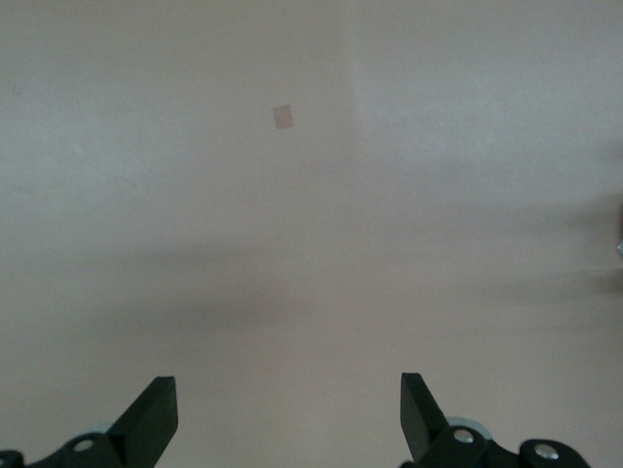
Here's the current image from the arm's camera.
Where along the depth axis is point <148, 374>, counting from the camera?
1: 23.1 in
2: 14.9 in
1
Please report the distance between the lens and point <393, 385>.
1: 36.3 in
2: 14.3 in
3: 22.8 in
3
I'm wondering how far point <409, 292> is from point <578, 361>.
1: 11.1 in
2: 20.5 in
1
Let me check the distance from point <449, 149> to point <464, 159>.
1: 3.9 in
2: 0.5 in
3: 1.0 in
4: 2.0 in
3
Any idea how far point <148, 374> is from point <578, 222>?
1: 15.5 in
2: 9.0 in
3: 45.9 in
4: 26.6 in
4
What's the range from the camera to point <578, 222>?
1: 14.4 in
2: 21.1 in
2
